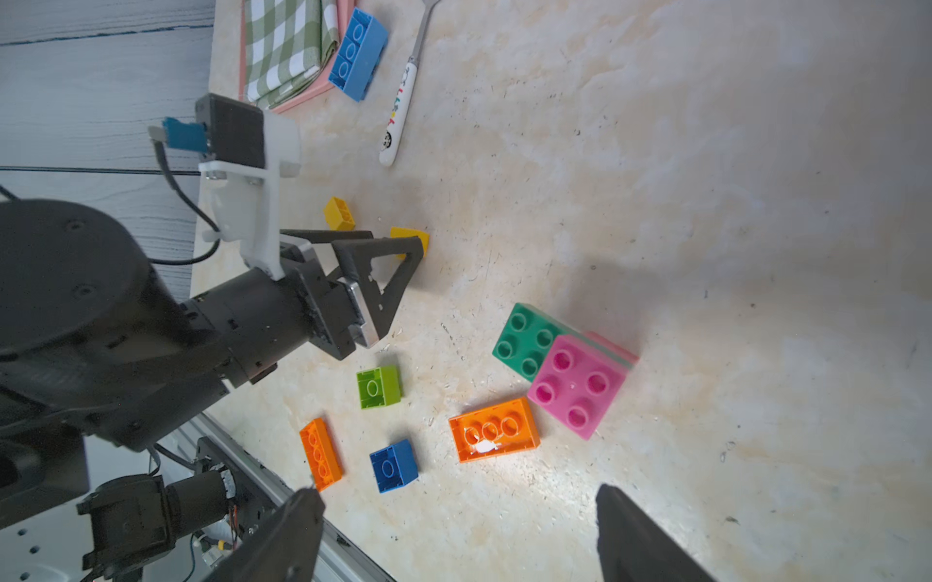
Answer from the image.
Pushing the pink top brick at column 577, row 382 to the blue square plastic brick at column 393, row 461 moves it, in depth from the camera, farther
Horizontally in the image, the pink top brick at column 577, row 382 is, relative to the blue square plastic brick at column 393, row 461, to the right.
